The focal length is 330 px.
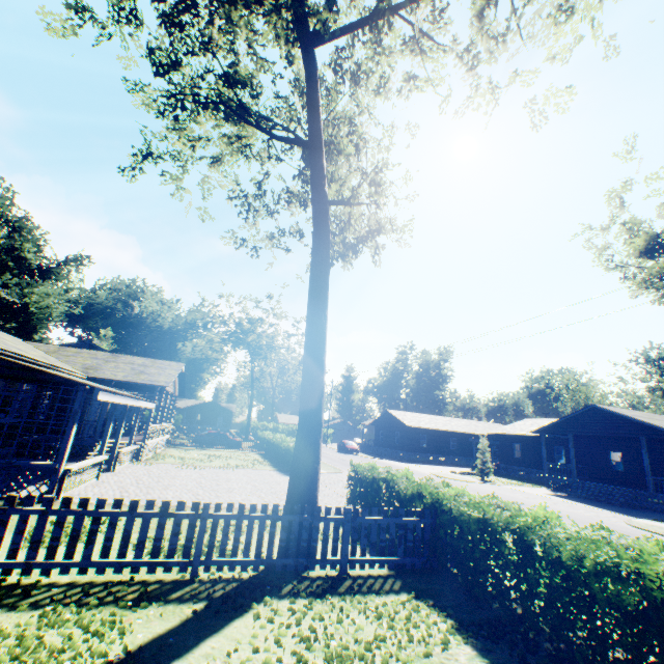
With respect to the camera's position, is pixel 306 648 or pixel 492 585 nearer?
pixel 306 648

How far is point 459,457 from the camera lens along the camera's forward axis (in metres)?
46.9

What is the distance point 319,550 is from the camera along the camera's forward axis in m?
8.33

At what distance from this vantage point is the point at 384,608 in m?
5.79

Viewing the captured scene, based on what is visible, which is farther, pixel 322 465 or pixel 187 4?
pixel 322 465

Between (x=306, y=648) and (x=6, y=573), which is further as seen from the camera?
(x=6, y=573)

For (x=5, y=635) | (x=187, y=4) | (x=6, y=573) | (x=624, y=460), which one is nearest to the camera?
(x=5, y=635)

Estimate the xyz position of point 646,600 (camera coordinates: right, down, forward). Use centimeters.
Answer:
(381, 325, 402)

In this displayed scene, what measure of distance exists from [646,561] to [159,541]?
7.56 meters

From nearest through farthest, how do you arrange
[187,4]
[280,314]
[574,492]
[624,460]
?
1. [187,4]
2. [574,492]
3. [624,460]
4. [280,314]

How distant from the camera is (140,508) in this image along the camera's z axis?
1028 cm

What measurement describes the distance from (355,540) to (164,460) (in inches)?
704

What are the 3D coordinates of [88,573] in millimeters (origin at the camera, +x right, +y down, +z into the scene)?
(-4297, 4260, 5863)

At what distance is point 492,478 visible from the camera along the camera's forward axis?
1235 inches

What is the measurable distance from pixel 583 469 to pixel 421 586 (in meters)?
32.0

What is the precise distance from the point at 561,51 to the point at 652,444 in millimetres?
30002

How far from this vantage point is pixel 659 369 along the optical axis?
40031mm

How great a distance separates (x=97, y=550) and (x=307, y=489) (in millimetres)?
4564

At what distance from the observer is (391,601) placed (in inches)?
240

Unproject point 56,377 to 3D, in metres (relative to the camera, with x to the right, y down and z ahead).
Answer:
(-8.63, 1.41, 10.40)

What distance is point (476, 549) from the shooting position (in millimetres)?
6523

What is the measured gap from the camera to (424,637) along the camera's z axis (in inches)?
197

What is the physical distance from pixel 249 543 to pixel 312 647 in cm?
261
